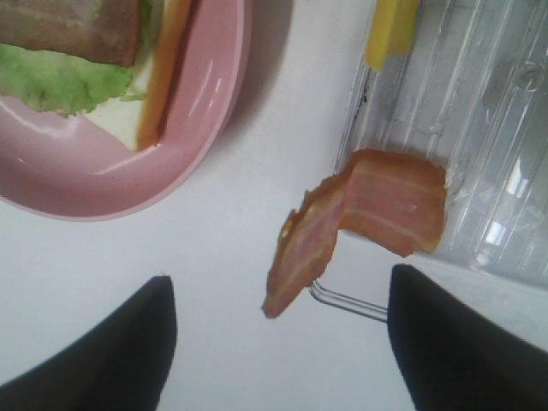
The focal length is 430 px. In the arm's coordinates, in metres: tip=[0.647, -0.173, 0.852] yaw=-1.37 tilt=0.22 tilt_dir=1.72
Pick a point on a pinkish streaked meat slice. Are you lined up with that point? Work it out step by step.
Pinkish streaked meat slice: pixel (377, 206)
Going straight down, the gripper lands at: (280, 287)
Error right in the picture ≈ 0.031 m
Error up in the picture ≈ -0.005 m (measured parallel to the ground, though from here the point appears above the landing spot)
Picture right, in the arm's axes = (cos(yaw), sin(yaw)) = (cos(-1.37), sin(-1.37)) = (0.199, -0.980)
Picture up, in the arm's axes = (-sin(yaw), cos(yaw)) = (0.980, 0.199)
Move = error right × picture right + error up × picture up = 0.031 × (0.199, -0.980) + (-0.005) × (0.980, 0.199) = (0.001, -0.031) m
Target = tip + move = (0.647, -0.173) + (0.001, -0.031) = (0.648, -0.204) m
Length of the move = √(0.001² + (-0.031)²) = 0.031 m
Lined up (within 0.02 m)? 0.031 ≥ 0.02, so no
